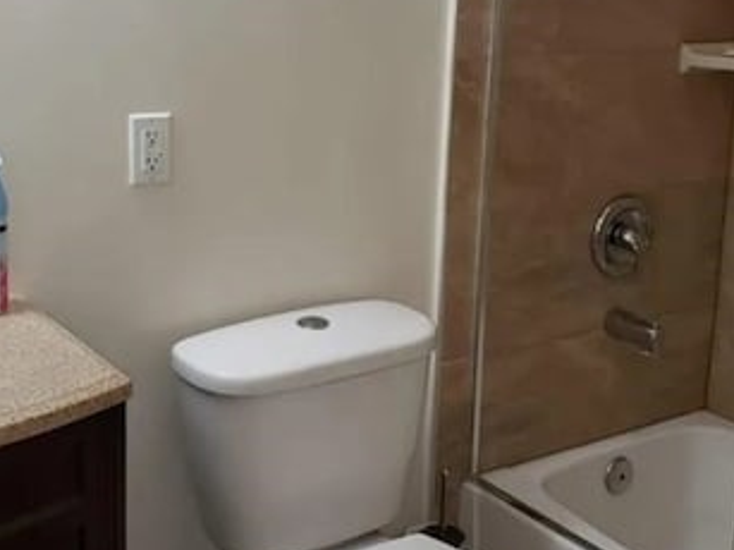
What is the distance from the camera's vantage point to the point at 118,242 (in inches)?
73.4

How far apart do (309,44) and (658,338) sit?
1.08m

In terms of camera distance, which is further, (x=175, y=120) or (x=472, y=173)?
(x=472, y=173)

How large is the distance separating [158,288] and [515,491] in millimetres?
865

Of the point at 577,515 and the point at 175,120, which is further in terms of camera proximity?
the point at 577,515

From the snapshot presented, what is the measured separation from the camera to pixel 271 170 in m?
1.98

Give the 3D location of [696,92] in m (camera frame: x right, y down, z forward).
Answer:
(0.72, -0.40, 2.49)

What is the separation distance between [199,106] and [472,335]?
779 millimetres

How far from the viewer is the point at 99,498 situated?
1.47 meters

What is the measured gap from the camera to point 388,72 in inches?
81.6

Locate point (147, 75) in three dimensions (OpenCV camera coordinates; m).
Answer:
(-0.35, -0.32, 1.81)

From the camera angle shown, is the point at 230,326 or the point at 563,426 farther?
the point at 563,426

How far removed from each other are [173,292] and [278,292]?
0.66ft

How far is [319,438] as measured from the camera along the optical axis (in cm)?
188

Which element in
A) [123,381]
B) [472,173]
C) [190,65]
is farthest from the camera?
[472,173]

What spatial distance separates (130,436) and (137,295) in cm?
25

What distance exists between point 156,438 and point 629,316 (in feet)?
3.52

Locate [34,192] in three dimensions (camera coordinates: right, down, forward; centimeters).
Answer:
(-51, -13, 176)

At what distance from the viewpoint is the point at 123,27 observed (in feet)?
5.80

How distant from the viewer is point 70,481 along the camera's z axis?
144cm

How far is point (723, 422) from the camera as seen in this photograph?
106 inches

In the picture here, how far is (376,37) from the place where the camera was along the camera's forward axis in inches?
80.1

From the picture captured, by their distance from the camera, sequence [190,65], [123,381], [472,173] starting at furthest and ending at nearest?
1. [472,173]
2. [190,65]
3. [123,381]
